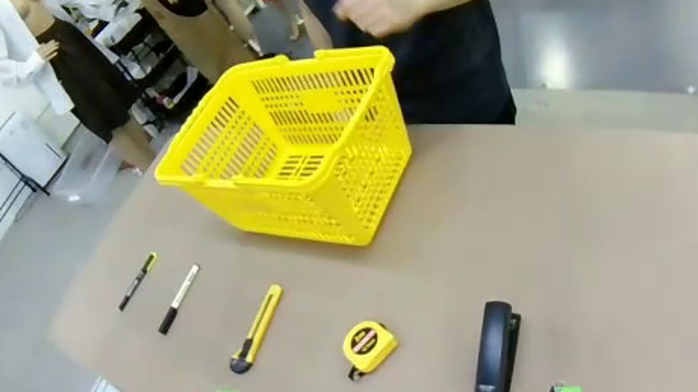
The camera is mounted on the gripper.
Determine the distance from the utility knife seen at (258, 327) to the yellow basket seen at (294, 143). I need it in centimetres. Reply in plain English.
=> The distance from the utility knife seen at (258, 327) to the yellow basket seen at (294, 143) is 37.2 cm.
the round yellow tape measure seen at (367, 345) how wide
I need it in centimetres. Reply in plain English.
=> Measured across, the round yellow tape measure seen at (367, 345) comes to 6.2 cm.
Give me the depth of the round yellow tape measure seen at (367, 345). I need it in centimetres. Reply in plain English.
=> In this image, the depth of the round yellow tape measure seen at (367, 345) is roughly 67.6 cm.
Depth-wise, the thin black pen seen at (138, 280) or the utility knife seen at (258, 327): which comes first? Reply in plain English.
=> Depth-wise, of the thin black pen seen at (138, 280) and the utility knife seen at (258, 327), the nearer is the utility knife.
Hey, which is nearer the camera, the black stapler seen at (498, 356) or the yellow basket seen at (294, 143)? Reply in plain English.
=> When the black stapler seen at (498, 356) and the yellow basket seen at (294, 143) are compared by distance to the camera, the closer is the black stapler.
